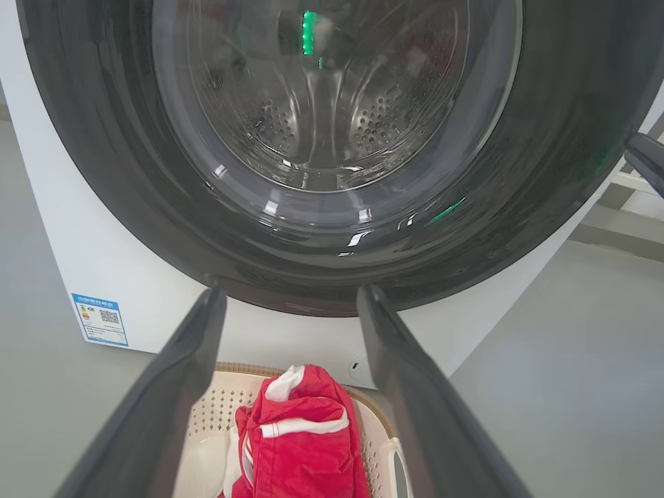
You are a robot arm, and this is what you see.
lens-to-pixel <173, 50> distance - 280 millimeters
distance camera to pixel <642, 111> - 269 millimeters
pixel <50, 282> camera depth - 610 millimeters
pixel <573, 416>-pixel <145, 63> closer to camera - Pixel <145, 63>
